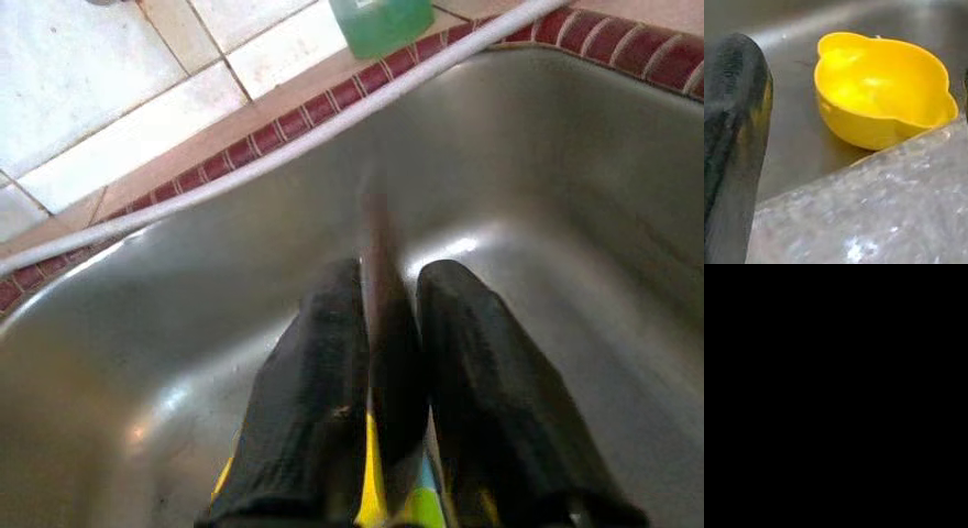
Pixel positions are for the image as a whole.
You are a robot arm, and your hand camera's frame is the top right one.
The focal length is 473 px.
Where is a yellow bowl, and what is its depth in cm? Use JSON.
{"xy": [881, 88], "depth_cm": 40.7}
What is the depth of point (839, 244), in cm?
10.7
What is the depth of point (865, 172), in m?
0.122
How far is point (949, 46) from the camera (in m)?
0.497
